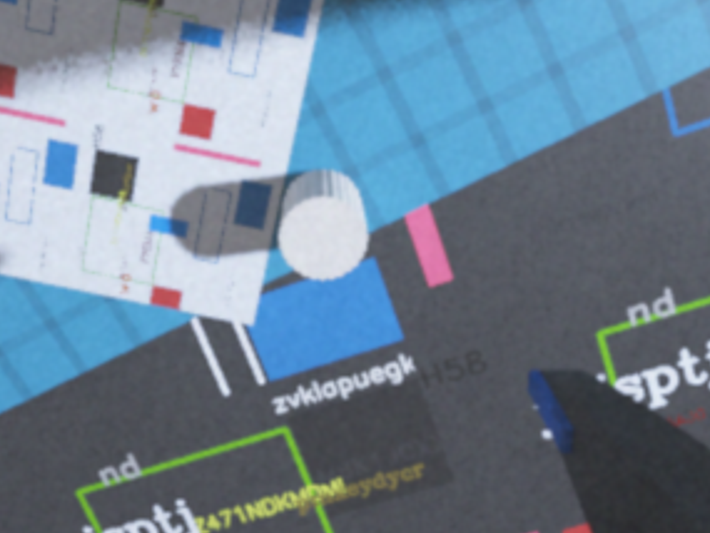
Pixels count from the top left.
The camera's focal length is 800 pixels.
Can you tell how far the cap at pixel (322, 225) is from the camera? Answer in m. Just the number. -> 0.225
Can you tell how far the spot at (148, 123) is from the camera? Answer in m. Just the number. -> 0.241
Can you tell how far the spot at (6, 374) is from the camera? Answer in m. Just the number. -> 0.272
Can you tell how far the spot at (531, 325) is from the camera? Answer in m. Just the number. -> 0.276
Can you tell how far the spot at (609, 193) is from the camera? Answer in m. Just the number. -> 0.259
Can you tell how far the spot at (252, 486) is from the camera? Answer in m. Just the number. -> 0.295
